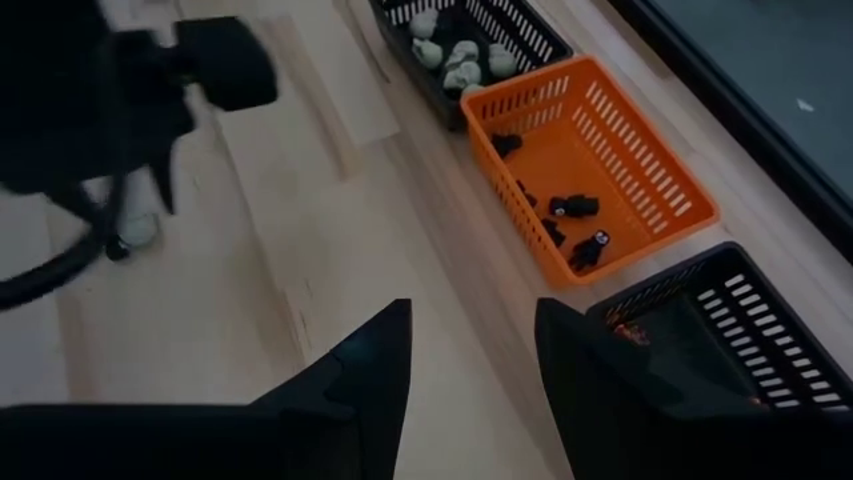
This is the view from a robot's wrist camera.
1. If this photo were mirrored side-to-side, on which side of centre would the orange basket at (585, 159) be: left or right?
left
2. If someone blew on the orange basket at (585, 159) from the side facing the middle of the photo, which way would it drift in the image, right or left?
right
